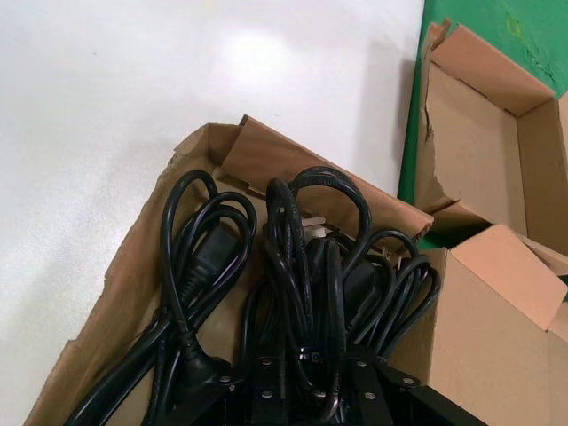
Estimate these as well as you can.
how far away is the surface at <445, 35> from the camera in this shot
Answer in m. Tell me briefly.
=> 0.410 meters from the camera.
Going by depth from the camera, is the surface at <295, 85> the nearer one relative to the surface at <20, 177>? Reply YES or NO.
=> NO
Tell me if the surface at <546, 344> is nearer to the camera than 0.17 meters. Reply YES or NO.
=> NO
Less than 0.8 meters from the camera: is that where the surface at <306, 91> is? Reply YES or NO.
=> YES
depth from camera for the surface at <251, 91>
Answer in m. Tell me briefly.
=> Looks like 0.328 meters.
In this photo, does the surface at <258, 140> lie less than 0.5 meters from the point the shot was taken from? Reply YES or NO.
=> YES
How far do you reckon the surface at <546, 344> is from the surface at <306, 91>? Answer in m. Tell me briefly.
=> Estimated: 0.356 meters.
